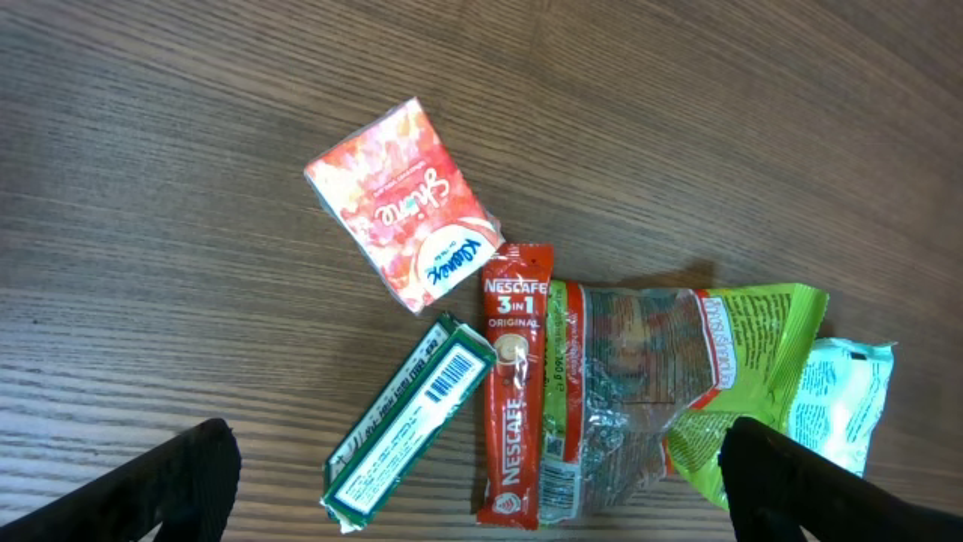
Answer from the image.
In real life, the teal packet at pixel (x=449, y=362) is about 0.099 meters long.
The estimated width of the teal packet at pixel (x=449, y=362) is 0.033 meters.
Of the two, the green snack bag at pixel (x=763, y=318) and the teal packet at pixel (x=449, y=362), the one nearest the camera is the teal packet.
